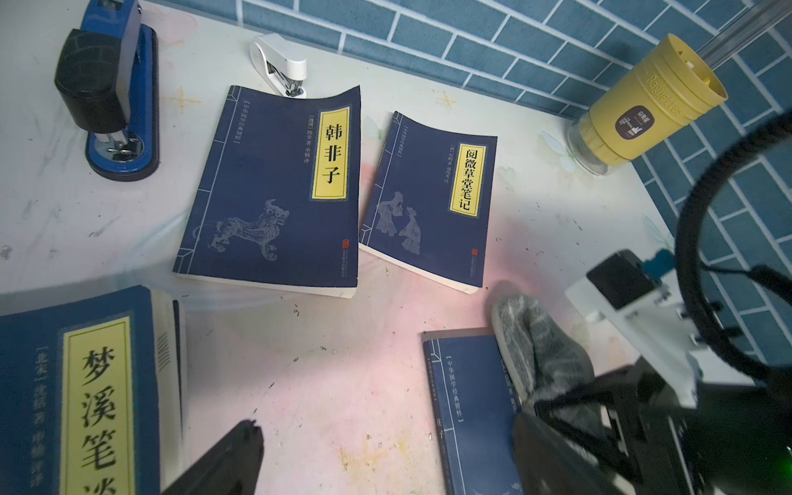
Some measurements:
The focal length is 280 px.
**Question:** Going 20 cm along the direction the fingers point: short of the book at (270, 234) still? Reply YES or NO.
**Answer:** NO

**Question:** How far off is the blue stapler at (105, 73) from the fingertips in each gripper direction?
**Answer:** Left: 17.3 cm, up: 11.0 cm and forward: 14.1 cm

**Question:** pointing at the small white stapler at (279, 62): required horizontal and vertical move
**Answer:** Left: 10.2 cm and up: 12.9 cm

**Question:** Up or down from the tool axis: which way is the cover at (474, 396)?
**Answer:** Down

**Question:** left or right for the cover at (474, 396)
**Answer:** Right

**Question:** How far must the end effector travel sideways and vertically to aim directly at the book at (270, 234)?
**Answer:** Left: 9.3 cm and up: 0.8 cm

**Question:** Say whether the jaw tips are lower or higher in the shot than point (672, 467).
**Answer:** Higher

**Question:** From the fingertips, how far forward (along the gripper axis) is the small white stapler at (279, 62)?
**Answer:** 25.3 cm

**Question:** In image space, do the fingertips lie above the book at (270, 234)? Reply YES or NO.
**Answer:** NO

